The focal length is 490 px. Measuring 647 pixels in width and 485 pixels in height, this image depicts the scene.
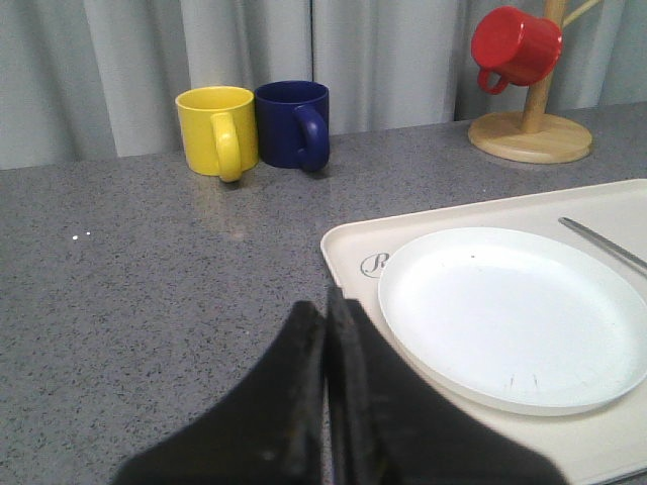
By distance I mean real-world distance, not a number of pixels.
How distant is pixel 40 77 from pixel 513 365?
575mm

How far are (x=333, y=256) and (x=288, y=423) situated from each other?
1.196 feet

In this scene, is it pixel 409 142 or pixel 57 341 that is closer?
pixel 57 341

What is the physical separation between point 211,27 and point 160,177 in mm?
183

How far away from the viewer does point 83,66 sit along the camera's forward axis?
0.595 m

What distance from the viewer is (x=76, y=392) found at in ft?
1.041

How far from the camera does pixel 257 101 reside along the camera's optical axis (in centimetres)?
56.1

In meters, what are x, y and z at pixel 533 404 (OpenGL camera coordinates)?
(0.121, -0.107, -0.289)

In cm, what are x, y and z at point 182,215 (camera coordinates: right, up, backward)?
(-14.3, 0.4, -49.9)

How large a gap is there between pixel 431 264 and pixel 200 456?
371 millimetres

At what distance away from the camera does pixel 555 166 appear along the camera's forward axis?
1.891ft

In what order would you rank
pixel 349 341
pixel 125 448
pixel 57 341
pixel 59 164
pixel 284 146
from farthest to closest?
pixel 59 164, pixel 284 146, pixel 57 341, pixel 125 448, pixel 349 341

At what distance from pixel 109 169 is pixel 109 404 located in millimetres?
356

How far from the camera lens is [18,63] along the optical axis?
0.554 meters

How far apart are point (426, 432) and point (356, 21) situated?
614 millimetres

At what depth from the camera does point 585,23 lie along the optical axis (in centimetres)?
68.5

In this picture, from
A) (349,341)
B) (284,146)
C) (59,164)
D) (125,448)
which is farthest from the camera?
(59,164)

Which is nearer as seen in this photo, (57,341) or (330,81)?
(57,341)

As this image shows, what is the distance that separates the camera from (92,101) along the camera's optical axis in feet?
2.020

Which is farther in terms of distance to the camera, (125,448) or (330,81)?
(330,81)

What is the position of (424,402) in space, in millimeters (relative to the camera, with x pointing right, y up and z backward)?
(15, -27, -74)

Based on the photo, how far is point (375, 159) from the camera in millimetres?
605

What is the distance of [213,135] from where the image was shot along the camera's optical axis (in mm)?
538
